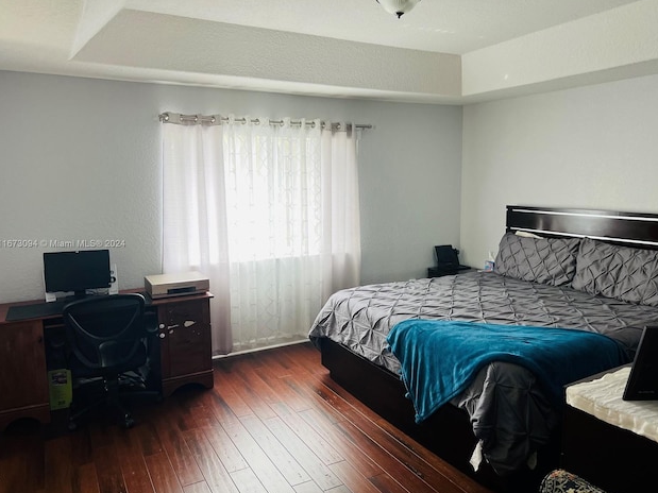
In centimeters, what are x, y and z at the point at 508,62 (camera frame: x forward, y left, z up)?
(420, -146, 150)

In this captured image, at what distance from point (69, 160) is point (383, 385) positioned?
9.01 feet

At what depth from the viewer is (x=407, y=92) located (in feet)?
14.7

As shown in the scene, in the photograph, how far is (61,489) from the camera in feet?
8.73

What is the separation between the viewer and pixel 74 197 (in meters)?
3.82

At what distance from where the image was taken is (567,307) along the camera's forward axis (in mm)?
3502

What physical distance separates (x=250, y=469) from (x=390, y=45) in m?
3.29

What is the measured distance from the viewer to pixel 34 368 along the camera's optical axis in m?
3.28

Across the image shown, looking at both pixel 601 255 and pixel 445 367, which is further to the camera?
pixel 601 255

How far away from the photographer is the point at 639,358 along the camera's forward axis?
181 cm

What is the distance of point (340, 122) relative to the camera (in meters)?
4.83

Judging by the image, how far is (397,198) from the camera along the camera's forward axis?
5290 millimetres

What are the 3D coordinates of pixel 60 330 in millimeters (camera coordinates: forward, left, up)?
(3471, 1800, -565)

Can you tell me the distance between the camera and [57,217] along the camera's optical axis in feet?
12.4

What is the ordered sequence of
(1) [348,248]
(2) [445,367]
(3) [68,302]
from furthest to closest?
(1) [348,248] > (3) [68,302] > (2) [445,367]

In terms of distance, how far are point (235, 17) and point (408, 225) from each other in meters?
2.78

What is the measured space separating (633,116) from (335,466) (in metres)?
3.34

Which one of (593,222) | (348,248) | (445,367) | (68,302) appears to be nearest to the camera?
(445,367)

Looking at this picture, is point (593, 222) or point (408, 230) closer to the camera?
point (593, 222)

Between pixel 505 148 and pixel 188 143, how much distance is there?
299cm

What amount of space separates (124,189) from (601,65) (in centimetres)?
357

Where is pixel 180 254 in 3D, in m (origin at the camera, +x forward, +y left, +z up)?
(4.20, 1.21, -0.06)
